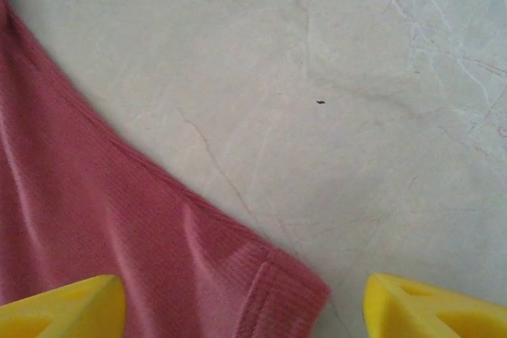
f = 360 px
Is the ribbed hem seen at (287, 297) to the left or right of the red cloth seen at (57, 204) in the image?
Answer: Right.
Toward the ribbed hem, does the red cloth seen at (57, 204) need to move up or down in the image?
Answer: Down.
